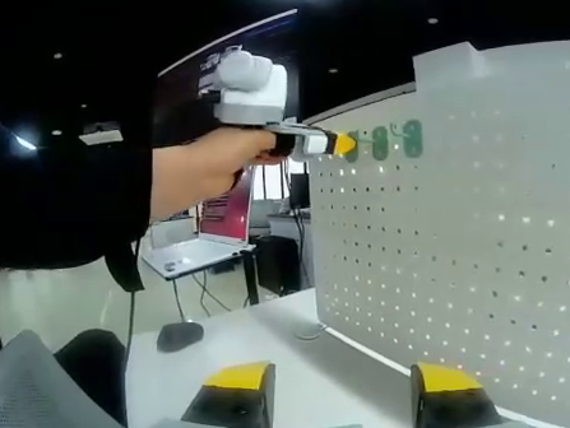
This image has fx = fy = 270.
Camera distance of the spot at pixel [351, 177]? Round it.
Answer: The camera is separated from the spot at pixel [351, 177] by 0.37 m.
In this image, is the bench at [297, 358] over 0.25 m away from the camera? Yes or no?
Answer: yes
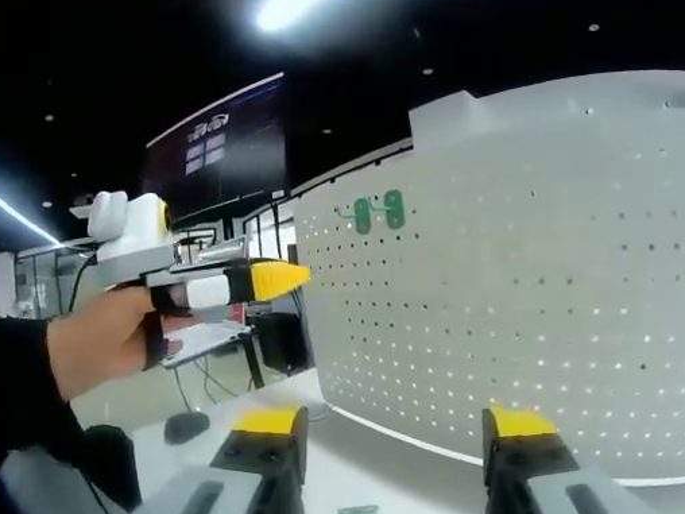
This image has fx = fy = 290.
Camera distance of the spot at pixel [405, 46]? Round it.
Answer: The camera is separated from the spot at pixel [405, 46] by 1.92 m.
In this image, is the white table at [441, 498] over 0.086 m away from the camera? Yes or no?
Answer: yes
